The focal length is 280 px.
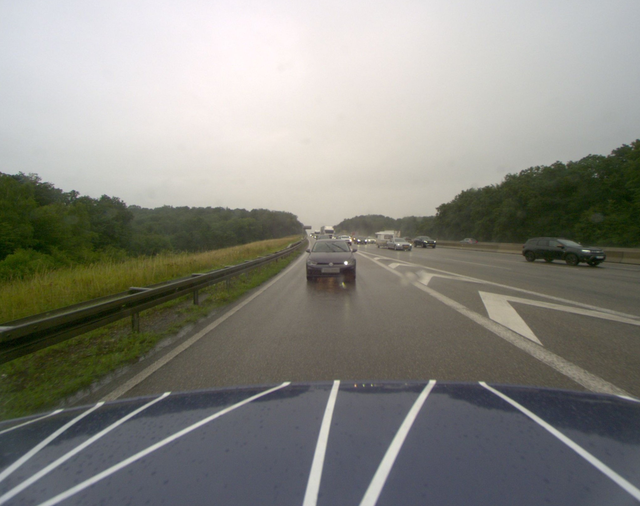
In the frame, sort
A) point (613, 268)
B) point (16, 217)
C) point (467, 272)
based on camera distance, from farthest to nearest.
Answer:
point (16, 217) → point (613, 268) → point (467, 272)

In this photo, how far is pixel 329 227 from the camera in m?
73.9

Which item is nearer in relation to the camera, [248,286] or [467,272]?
[248,286]

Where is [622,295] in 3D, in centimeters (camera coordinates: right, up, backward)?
(864, -122, -758)

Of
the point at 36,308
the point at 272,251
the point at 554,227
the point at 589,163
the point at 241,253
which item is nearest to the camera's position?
the point at 36,308

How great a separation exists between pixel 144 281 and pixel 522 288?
12.4 meters

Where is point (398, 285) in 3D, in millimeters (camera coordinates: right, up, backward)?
(2665, -1061, -9353)

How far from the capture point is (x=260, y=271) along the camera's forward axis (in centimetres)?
1248

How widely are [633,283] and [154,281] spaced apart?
1720 cm

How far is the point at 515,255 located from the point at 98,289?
22.9 meters

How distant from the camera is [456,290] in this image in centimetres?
833

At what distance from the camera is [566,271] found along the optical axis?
13004 mm

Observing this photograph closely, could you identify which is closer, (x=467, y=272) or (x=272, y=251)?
(x=467, y=272)

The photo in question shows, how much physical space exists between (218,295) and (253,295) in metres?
0.92

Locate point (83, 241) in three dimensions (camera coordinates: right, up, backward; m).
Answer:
(-36.90, 1.99, -46.89)

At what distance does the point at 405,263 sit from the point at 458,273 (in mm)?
4259

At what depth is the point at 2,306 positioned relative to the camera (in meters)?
7.04

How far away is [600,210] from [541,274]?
66.6m

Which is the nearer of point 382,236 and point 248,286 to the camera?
point 248,286

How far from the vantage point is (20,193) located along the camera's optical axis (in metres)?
37.6

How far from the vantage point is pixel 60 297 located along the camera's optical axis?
7766mm

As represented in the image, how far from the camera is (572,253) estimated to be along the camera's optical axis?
1562 centimetres

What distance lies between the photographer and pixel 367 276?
458 inches
